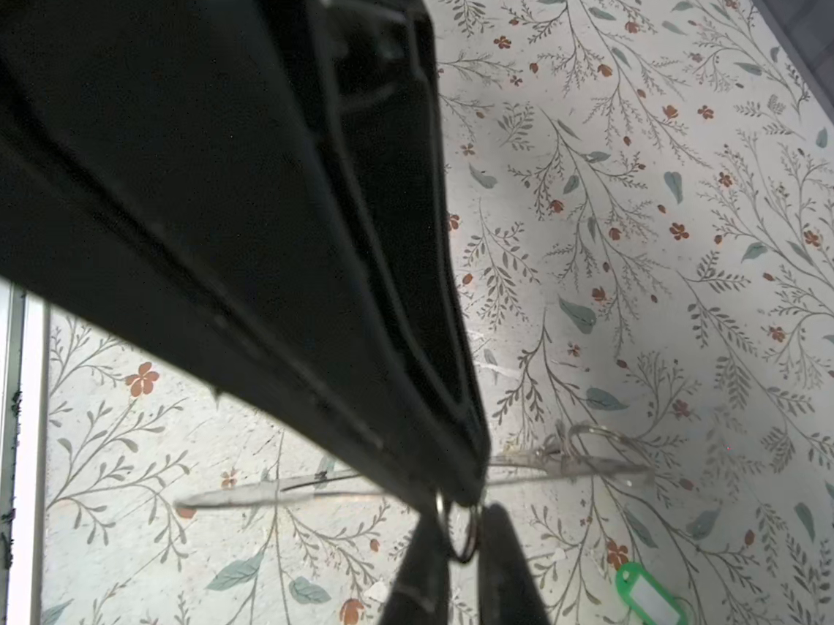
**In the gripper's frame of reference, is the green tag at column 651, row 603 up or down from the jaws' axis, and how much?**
down: 9 in

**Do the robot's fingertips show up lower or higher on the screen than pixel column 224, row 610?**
higher

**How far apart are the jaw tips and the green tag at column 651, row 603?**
about 11 in

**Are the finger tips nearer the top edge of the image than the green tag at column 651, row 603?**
yes

